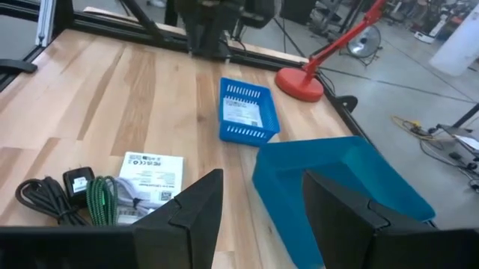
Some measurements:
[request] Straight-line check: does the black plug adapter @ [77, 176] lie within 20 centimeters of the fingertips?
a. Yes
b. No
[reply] b. No
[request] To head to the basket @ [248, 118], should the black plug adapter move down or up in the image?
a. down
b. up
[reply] b. up
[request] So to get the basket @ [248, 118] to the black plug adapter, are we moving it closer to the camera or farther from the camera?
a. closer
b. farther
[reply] a. closer
